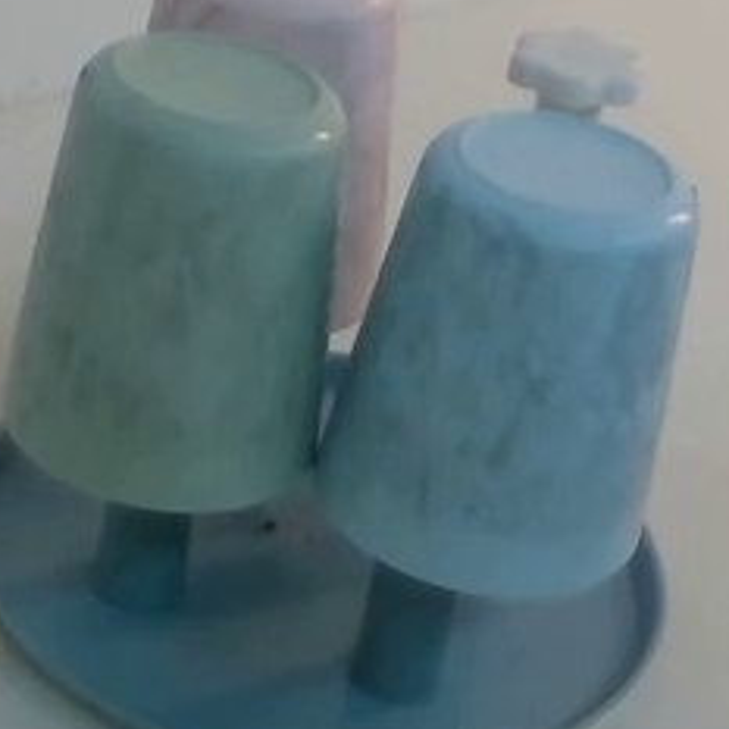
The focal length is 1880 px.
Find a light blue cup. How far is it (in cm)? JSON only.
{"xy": [489, 445], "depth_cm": 39.6}
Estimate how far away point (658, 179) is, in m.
0.389
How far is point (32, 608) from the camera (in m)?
0.480
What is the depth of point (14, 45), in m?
0.700
